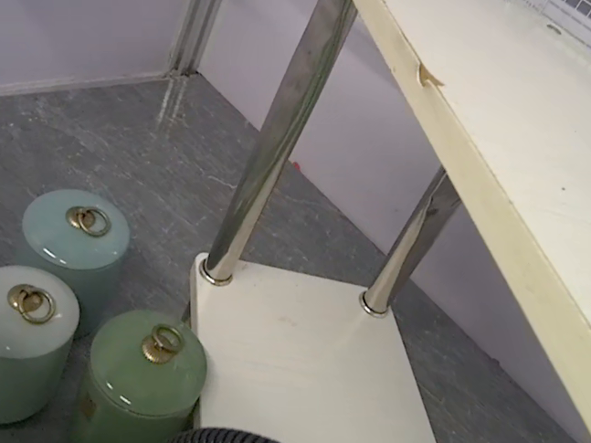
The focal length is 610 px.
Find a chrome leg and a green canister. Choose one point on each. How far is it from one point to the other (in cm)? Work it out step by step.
Chrome leg: pixel (332, 15), depth ≈ 41.0 cm
Green canister: pixel (151, 362), depth ≈ 41.4 cm
Difference in the image plane ≈ 24.9 cm
Depth difference = 41.4 - 41.0 = 0.4 cm
Total distance = √(difference in the image plane² + depth difference²) = √(24.9² + 0.4²) = 24.9 cm
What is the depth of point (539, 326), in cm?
17.0
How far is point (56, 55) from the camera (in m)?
0.767
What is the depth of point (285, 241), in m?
0.724
